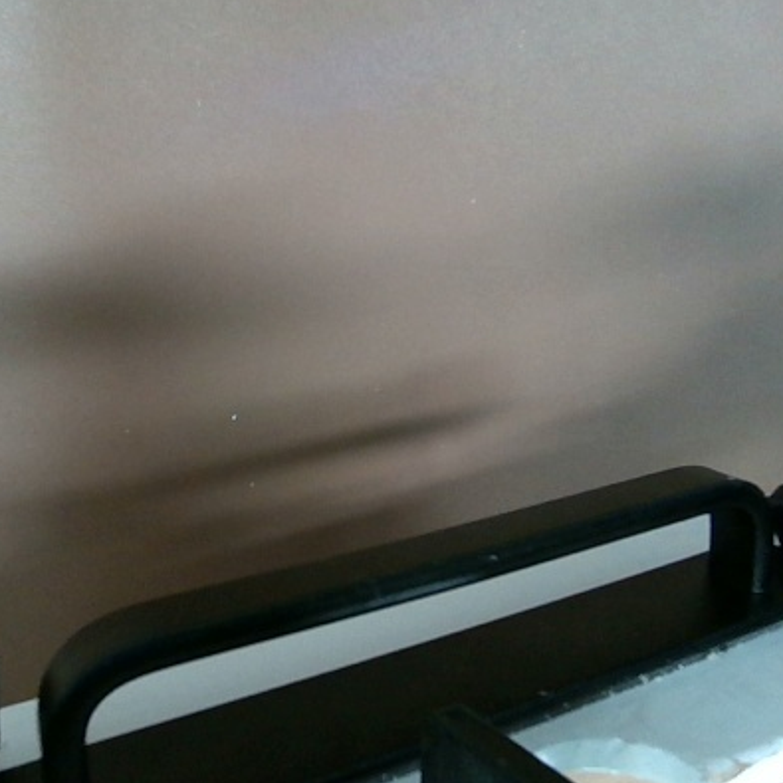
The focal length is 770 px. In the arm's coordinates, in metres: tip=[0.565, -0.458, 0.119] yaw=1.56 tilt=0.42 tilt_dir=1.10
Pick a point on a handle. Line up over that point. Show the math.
Handle: at (133, 643)
Going straight down, the gripper lands at: (228, 667)
Gap right in the picture ≈ -0.021 m
Gap up in the picture ≈ 0.016 m
Picture right, in the arm's axes = (cos(yaw), sin(yaw)) = (cos(1.56), sin(1.56)) = (0.011, 1.000)
Picture up, in the arm's axes = (-sin(yaw), cos(yaw)) = (-1.000, 0.011)
Move = gap right · picture right + gap up · picture up = -0.021 · (0.011, 1.000) + 0.016 · (-1.000, 0.011) = (-0.016, -0.021) m
Goal = tip + move = (0.565, -0.458) + (-0.016, -0.021) = (0.549, -0.479) m
Length of the move = √((-0.016)² + (-0.021)²) = 0.026 m
Lined up to begin with (within 0.02 m)? 0.026 ≥ 0.02, so no
